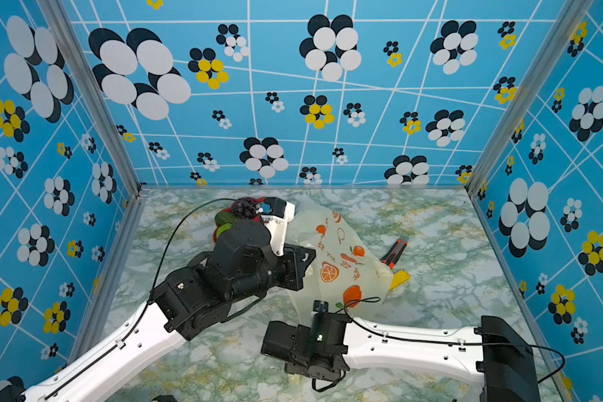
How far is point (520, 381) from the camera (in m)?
0.422
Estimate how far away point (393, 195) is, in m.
1.209
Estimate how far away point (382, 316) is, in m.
0.916
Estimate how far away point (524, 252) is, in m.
1.007
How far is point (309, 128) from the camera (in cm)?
109.8
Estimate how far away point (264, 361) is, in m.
0.859
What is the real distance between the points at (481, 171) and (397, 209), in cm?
31.3
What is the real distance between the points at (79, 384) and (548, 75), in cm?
119.6
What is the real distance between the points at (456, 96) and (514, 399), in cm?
84.3
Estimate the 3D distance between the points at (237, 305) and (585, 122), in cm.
94.8
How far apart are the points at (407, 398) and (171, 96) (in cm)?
98.9
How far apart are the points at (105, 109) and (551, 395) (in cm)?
135.1
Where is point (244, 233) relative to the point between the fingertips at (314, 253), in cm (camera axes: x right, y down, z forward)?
-11.0, -4.4, -17.8
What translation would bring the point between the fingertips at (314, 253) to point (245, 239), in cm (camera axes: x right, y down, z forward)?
-10.8, -3.7, -18.6
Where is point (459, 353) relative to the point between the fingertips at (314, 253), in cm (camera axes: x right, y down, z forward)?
16.3, 10.5, -20.2
